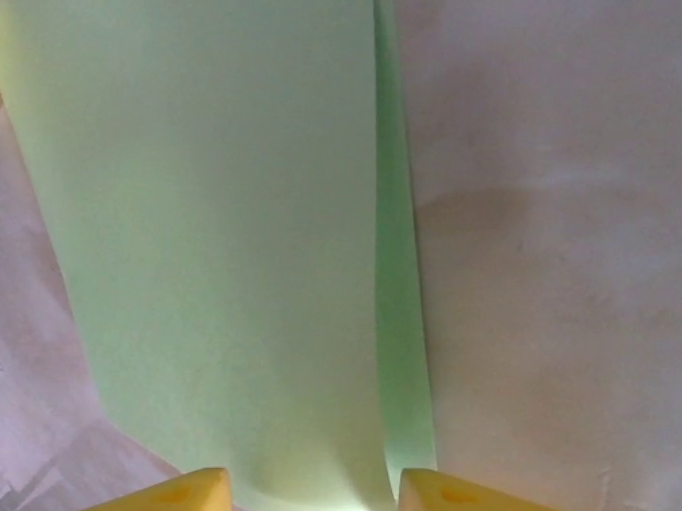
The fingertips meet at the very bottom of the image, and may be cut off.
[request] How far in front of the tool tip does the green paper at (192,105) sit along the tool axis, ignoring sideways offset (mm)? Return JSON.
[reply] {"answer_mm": 25}
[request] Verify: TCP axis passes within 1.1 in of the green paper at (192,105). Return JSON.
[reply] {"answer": false}
